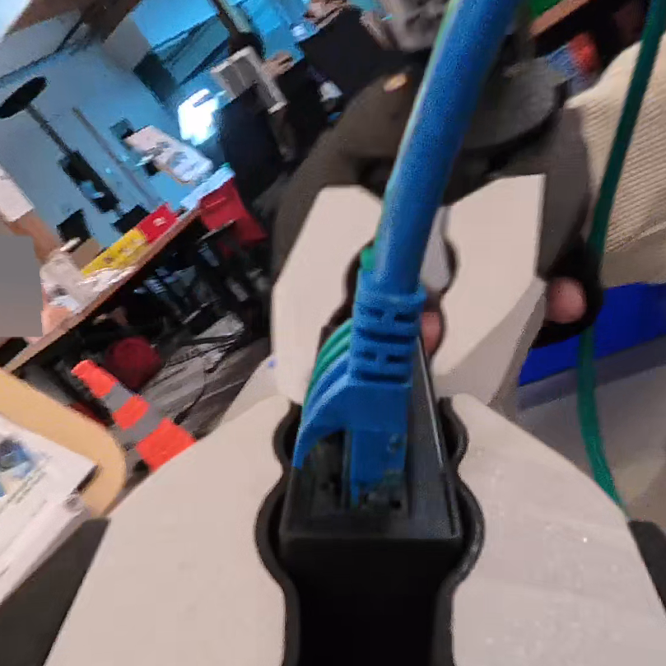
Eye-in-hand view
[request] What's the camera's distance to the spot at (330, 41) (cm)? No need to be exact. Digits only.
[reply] 234
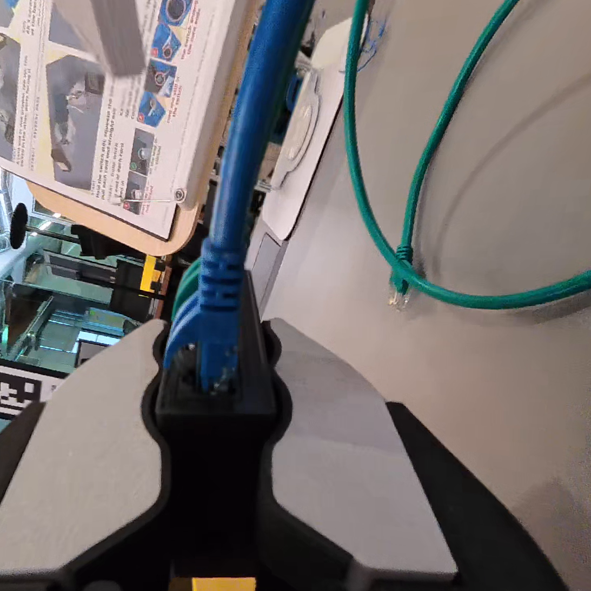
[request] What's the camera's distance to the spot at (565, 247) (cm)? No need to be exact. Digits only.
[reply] 20
